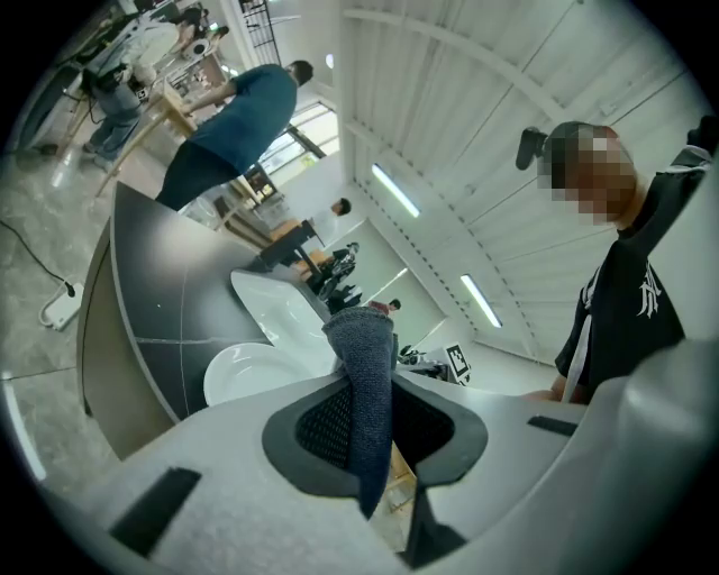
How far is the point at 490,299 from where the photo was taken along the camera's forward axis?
2.993 meters

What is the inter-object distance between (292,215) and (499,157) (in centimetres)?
455.9

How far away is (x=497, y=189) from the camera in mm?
1556

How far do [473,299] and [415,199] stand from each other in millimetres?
2612

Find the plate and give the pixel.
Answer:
(242, 371)

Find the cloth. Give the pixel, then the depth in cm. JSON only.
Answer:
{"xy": [366, 388], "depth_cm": 7.9}

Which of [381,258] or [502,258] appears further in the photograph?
[381,258]

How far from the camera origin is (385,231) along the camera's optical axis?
458.4 centimetres

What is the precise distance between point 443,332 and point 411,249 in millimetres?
2551

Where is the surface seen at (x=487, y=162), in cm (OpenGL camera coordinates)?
(138.9, 142.1, -141.9)

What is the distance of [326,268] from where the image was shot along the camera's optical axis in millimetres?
2945

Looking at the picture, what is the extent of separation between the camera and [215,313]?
0.568 ft

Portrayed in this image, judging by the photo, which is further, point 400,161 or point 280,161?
point 280,161

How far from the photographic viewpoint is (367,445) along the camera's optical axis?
7.0 centimetres

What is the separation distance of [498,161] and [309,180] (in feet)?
15.077

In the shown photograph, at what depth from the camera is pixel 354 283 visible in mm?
4499

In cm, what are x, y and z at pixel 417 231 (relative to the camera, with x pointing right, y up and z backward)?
(125.2, 131.2, -383.2)

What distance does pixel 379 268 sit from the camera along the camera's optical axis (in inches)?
182.51

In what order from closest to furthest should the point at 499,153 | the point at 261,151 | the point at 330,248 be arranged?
the point at 261,151 → the point at 499,153 → the point at 330,248
